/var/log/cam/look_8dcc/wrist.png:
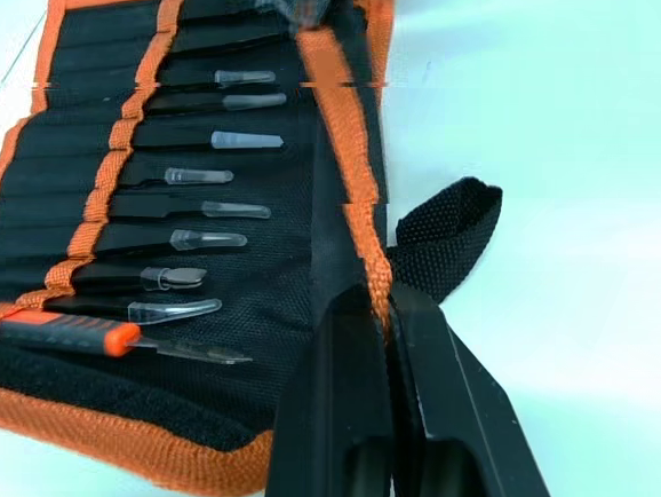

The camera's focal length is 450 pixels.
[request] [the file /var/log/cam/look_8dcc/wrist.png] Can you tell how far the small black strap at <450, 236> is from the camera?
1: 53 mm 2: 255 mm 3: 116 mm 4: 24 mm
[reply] 3
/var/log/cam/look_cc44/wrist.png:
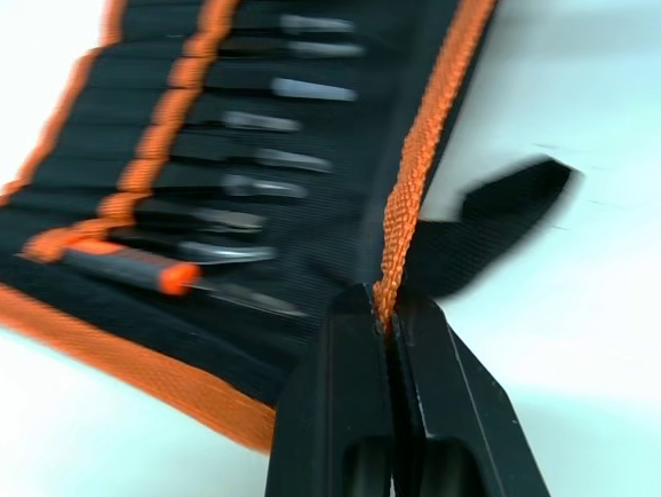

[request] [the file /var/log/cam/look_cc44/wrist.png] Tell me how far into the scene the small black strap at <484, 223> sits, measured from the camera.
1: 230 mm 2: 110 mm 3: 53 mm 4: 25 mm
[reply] 2
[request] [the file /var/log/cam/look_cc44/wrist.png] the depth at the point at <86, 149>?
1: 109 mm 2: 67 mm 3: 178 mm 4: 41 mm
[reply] 3
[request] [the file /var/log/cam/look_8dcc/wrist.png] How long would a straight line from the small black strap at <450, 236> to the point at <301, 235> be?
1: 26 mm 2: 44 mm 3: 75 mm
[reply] 2
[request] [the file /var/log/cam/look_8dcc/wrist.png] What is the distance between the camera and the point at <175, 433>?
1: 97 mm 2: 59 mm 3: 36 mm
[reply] 1
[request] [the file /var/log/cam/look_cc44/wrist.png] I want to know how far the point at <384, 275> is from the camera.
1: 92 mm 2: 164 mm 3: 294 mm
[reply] 1
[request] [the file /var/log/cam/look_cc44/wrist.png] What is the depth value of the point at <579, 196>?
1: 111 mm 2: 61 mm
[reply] 1
